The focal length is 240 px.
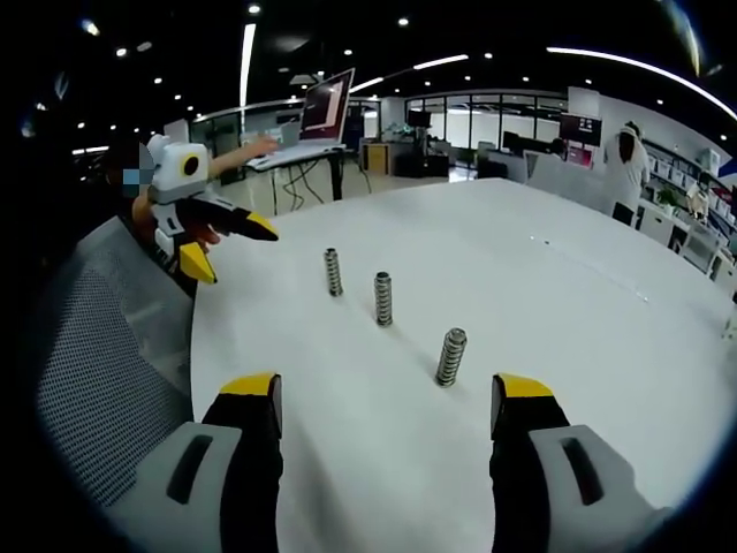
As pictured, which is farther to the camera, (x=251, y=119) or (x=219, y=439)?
(x=251, y=119)

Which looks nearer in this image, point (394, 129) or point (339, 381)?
point (339, 381)

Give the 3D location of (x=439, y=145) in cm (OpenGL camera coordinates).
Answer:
(136.4, 283.9, -478.5)

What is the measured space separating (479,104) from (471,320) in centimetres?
599.7

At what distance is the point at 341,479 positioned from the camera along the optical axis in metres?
0.116

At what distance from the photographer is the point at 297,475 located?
116mm

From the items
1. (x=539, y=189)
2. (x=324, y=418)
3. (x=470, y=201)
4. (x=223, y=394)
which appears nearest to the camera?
(x=223, y=394)

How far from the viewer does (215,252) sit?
16.81 inches

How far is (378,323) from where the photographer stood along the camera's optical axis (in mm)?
250

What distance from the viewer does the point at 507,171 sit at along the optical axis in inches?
144.54

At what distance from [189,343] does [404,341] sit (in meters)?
0.260

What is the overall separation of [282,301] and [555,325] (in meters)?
0.329

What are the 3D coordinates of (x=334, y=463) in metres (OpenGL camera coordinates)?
(-0.029, -0.129, -0.127)

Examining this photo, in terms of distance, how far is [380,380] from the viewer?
0.620 ft

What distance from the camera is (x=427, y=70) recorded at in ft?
13.792

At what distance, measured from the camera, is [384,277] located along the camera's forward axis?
220 mm

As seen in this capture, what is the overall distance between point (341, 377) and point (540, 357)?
189mm

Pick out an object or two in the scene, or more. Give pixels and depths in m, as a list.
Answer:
- spring [453,355]: 0.163 m
